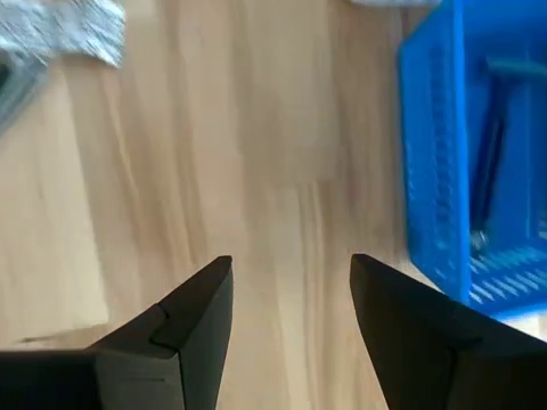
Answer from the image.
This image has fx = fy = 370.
Estimate the camera's range to the blue bin seen at (507, 148). Reply in plain English. -> 23.1 cm, roughly.
Checking: how far is the surface at (153, 194) from my camera right now? Reply in plain English. -> About 18.3 cm.
Verify: the surface at (205, 153) has smaller depth from the camera than the surface at (537, 34). (Y/N) -> Y
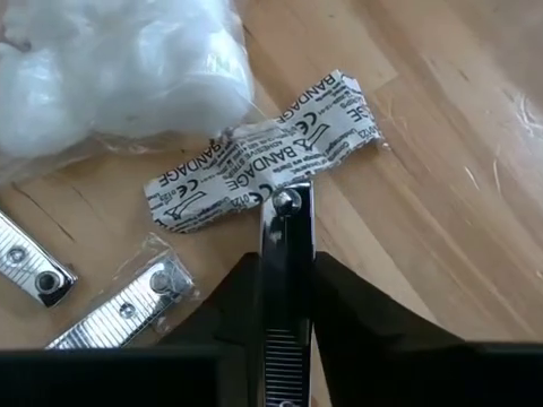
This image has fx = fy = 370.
Estimate the camera's range to the surface at (489, 148). Reply in plain English. -> 12.4 cm, roughly.
Checking: how far is the bare silver nail clipper seen at (284, 260) from my camera right now? Reply in plain English. -> About 9.7 cm.
Verify: the surface at (140, 375) has smaller depth from the camera than the surface at (463, 260). (Y/N) -> Y
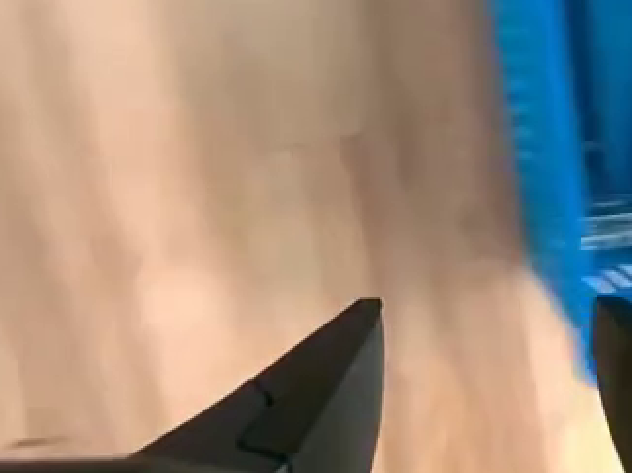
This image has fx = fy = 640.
Estimate the camera's range to the surface at (400, 415). Reply in plain English. -> 20.8 cm, roughly.
Checking: how far is the surface at (241, 153) from my camera right now? Reply in plain English. -> About 18.6 cm.
